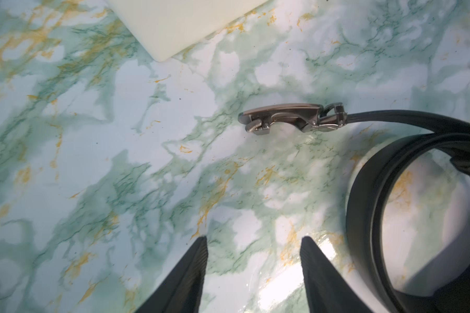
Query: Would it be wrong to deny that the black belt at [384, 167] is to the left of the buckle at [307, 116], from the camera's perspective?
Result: No.
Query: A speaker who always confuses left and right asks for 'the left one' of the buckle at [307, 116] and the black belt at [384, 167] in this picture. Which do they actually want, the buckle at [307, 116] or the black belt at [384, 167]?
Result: The black belt.
